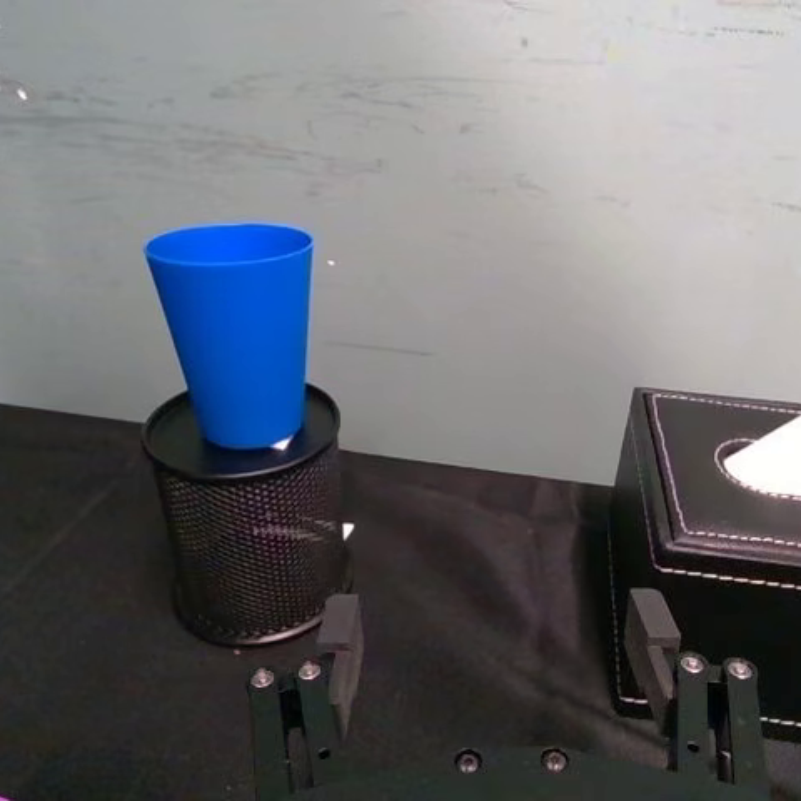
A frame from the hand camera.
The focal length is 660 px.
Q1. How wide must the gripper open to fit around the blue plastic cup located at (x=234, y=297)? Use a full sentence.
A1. The real-world width of the blue plastic cup located at (x=234, y=297) is close to 2.0 inches.

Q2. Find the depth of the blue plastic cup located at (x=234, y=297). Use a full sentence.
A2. Along the camera's viewing axis, the blue plastic cup located at (x=234, y=297) is 9.2 inches out.

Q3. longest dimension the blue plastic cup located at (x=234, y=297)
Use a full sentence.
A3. Measured along its longest side, the blue plastic cup located at (x=234, y=297) is about 3.7 inches.

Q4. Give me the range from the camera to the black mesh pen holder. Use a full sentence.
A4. The camera is separated from the black mesh pen holder by 10.8 inches.

